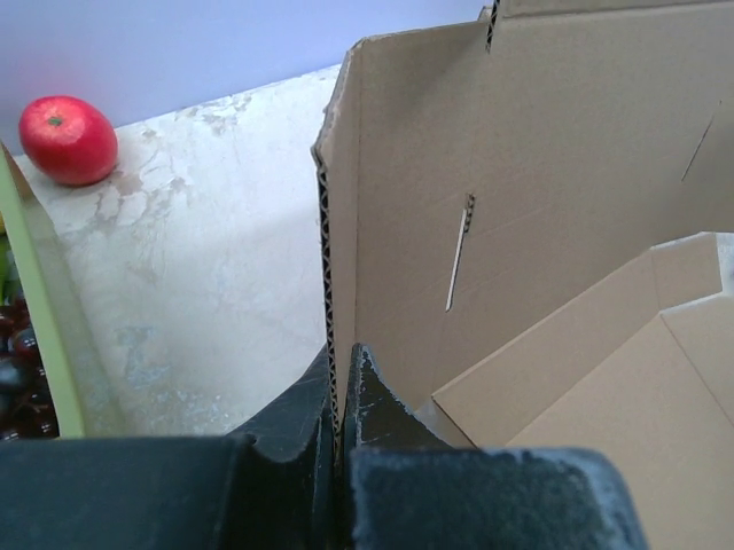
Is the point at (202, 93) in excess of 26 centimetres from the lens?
yes
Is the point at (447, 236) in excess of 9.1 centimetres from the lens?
yes
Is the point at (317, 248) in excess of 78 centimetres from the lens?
no
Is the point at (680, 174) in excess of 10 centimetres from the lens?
yes
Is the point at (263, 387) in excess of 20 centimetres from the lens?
yes
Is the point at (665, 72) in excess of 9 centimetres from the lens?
yes
